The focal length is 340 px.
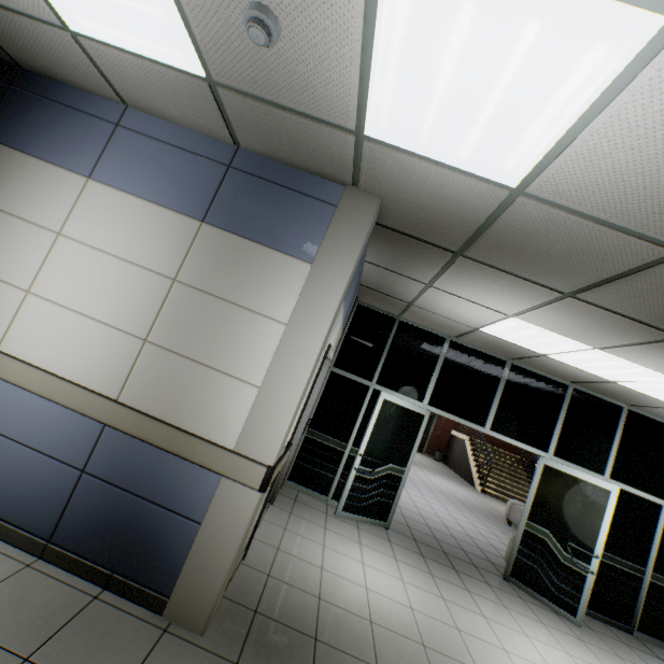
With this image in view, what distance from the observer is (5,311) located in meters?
2.61

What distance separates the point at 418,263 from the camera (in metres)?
3.54

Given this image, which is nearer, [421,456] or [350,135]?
[350,135]

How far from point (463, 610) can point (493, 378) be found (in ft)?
10.7

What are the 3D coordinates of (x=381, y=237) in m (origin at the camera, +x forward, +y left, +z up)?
(3.31, -0.48, 0.91)

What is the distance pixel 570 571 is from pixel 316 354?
17.7ft

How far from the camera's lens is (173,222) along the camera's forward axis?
2.69 metres

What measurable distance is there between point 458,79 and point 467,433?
1911 centimetres

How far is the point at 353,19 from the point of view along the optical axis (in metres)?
1.45

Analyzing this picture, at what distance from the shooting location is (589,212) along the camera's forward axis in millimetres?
1963

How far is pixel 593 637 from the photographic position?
456cm

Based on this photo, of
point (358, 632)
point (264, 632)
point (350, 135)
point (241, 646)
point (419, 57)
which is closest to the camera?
point (419, 57)

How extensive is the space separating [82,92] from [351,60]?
258 centimetres

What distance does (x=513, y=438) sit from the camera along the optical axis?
5.64m

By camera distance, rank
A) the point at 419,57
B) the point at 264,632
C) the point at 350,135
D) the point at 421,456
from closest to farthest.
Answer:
1. the point at 419,57
2. the point at 350,135
3. the point at 264,632
4. the point at 421,456

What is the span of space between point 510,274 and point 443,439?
1696 centimetres

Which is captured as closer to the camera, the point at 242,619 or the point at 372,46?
the point at 372,46

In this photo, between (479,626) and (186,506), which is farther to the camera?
(479,626)

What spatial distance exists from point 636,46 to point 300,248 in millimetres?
1975

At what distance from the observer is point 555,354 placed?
4.64 meters

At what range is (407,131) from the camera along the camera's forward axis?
6.31ft

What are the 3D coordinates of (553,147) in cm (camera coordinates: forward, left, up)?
(167, -108, 90)

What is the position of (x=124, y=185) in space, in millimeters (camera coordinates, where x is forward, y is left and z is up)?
(2738, 1645, 1161)
